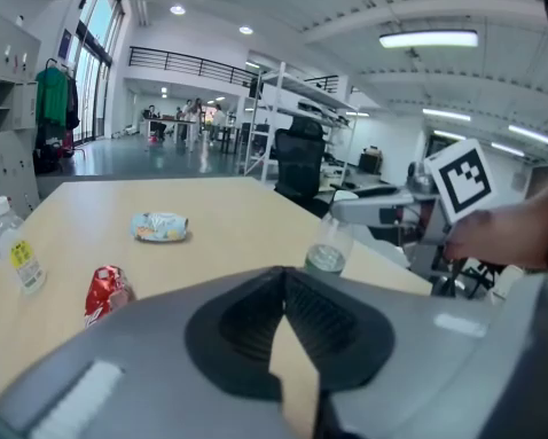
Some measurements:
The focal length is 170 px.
Is the spot at pixel column 369, row 45 nearer the camera than the pale crumpled packet located at column 158, row 228 is? Return a boolean. -> false
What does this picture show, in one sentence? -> A wide-angle view over a gripper shows a light wooden table with a few packaged items and clear containers on it, a hand near a device with a black-and-white marker on the right, and a large bright indoor space with people in the background.
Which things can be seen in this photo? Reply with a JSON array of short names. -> ["table", "red can-like object", "pale blue patterned packet", "clear bottle with a yellow label", "clear container", "black office chair", "white metal shelving rack", "black-and-white square marker", "hanging green garment", "gripper", "hand", "people in the background", "balcony railing", "ceiling lights"]
If you measured from the camera, would the spot at pixel column 291, row 41 or the spot at pixel column 391, row 89 be closer? Use a full sentence. -> Comparing the spot at pixel column 291, row 41 with the spot at pixel column 391, row 89, the nearer to the camera is the spot at pixel column 291, row 41.
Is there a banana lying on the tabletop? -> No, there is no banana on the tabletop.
